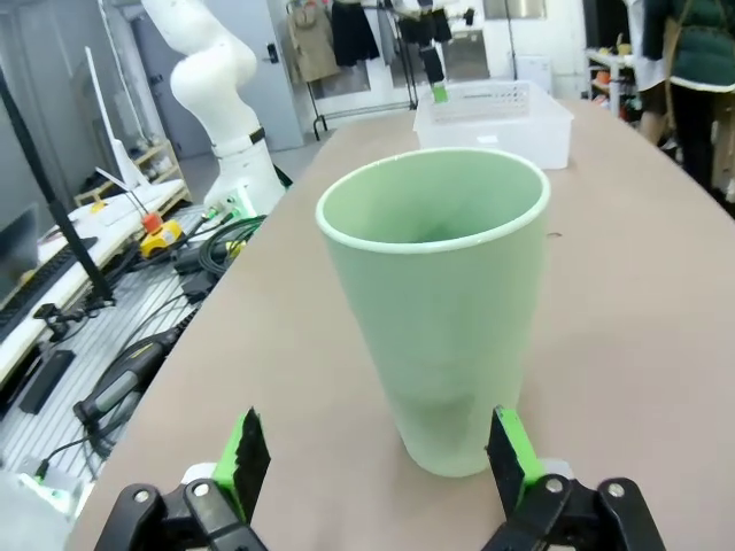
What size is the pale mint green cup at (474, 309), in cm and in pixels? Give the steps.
Actual size ~ 12.7 cm
Opposite edges: (413, 153), (512, 407)
Size in pixels = sqrt((512 - 413)**2 + (407 - 153)**2) = 273 px
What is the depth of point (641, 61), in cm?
155.4
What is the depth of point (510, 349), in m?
0.154
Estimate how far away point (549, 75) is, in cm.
323.1
